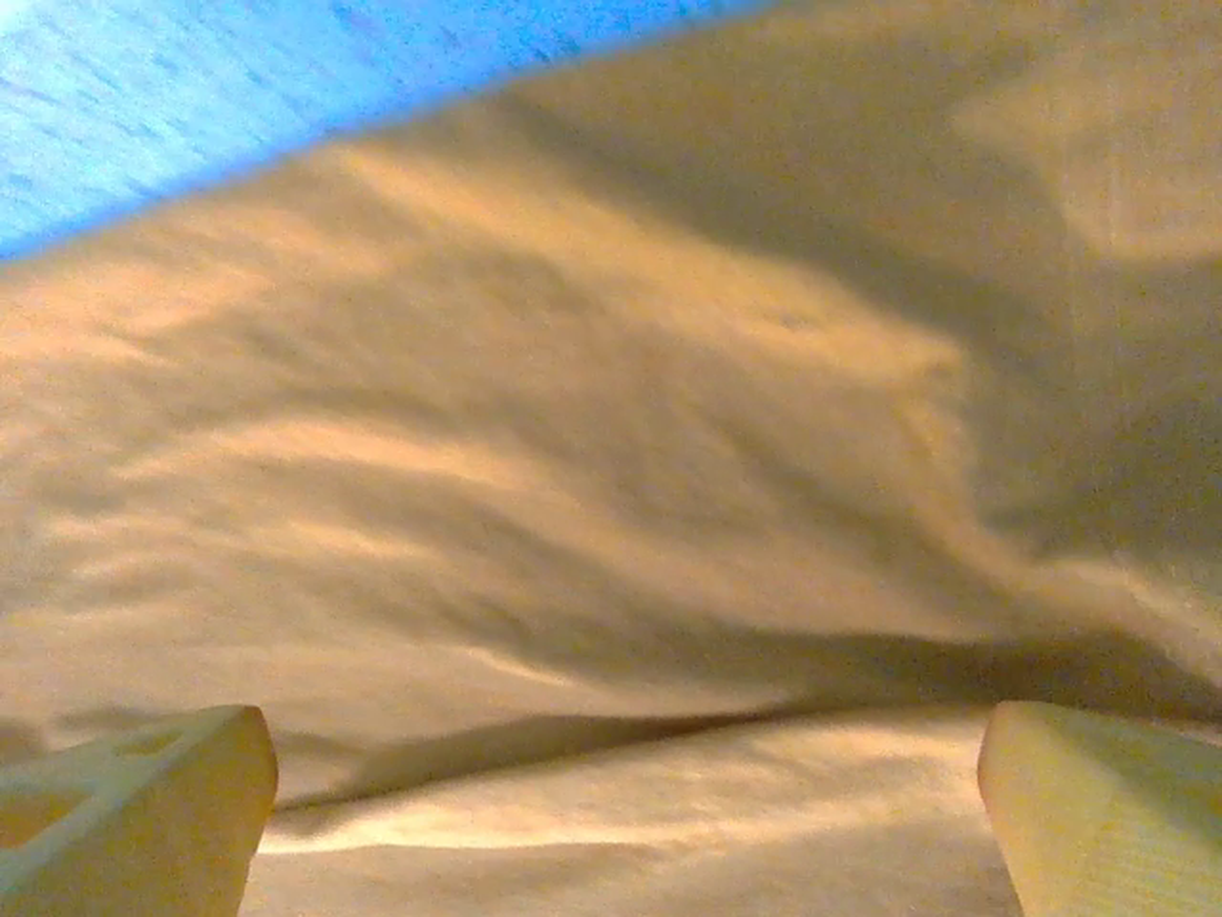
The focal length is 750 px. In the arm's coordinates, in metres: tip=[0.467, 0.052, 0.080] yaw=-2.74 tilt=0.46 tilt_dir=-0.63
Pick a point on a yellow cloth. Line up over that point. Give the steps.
Yellow cloth: at (631, 574)
Spot straight below the gripper: (699, 615)
Error right in the picture ≈ -0.014 m
Error up in the picture ≈ 0.008 m
Picture right, in the arm's axes = (cos(yaw), sin(yaw)) = (cos(-2.74), sin(-2.74)) = (-0.920, -0.391)
Picture up, in the arm's axes = (-sin(yaw), cos(yaw)) = (0.391, -0.920)
Move = error right × picture right + error up × picture up = -0.014 × (-0.920, -0.391) + 0.008 × (0.391, -0.920) = (0.016, -0.002) m
Target = tip + move = (0.467, 0.052) + (0.016, -0.002) = (0.483, 0.050) m
Length of the move = √(0.016² + (-0.002)²) = 0.016 m
Lined up before moving (within 0.02 m)? 0.016 < 0.02, so yes
